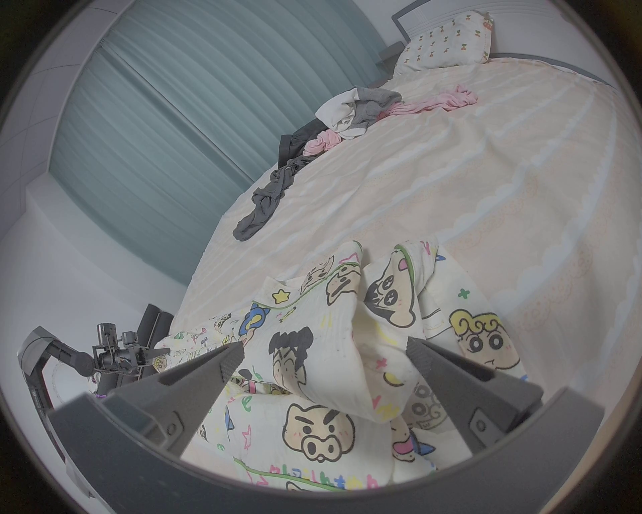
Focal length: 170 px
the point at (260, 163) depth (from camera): 1315 millimeters.
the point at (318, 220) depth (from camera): 276 millimeters.
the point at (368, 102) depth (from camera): 375 millimeters.
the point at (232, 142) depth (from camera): 1146 millimeters.
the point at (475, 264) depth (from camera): 102 millimeters.
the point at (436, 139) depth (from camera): 198 millimeters.
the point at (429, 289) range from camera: 116 millimeters.
